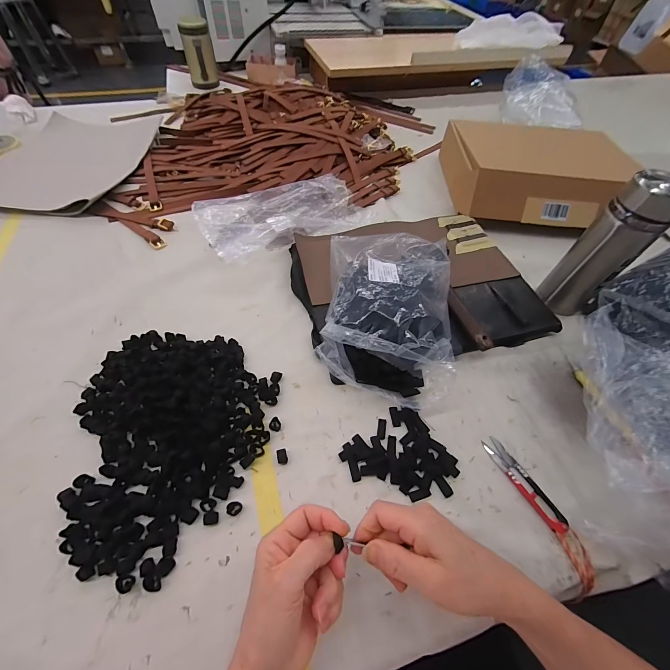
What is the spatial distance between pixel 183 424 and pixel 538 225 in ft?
2.281

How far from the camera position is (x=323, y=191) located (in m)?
0.604

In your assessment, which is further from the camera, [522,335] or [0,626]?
[522,335]

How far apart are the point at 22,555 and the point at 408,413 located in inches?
15.80

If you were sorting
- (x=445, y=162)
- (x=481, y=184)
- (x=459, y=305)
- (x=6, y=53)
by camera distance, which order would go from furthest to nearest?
(x=6, y=53), (x=445, y=162), (x=481, y=184), (x=459, y=305)

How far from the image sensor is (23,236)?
54.2 centimetres

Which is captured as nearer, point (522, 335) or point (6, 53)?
point (522, 335)

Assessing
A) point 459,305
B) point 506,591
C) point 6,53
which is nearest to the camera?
point 506,591

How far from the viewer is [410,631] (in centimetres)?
27.4

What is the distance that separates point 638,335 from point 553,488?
0.247m

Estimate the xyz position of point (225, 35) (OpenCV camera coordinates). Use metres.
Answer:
(-0.369, -1.003, 1.047)

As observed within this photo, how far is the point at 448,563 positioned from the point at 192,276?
1.597 ft

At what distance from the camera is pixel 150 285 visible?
0.486m

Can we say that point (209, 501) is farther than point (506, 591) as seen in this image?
Yes

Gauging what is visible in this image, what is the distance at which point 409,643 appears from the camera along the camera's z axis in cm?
27.0

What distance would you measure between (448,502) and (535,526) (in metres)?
0.092

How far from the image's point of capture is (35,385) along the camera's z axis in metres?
0.377

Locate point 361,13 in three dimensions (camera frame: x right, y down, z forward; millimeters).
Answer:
(107, -1302, 1263)

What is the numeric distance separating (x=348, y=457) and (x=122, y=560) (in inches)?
9.05

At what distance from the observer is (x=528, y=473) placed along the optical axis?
1.155 feet

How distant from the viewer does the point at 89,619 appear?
0.873ft

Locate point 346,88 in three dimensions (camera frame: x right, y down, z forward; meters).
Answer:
(0.038, -0.791, 1.001)

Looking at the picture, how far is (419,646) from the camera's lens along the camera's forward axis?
269 millimetres
